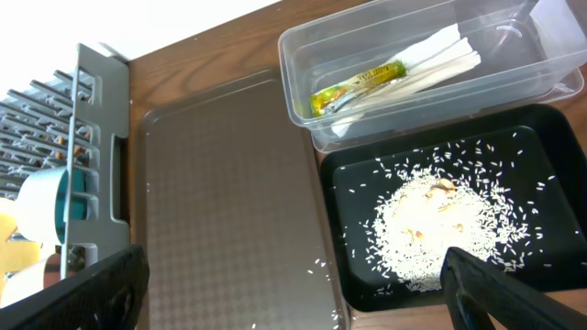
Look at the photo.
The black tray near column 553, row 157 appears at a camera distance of 333mm.
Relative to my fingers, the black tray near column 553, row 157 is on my right.
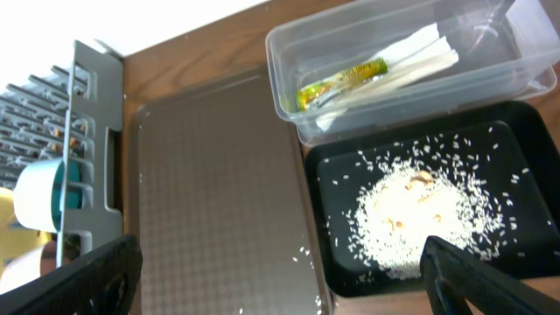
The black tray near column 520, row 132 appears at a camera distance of 339mm.
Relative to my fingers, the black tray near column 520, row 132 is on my right.
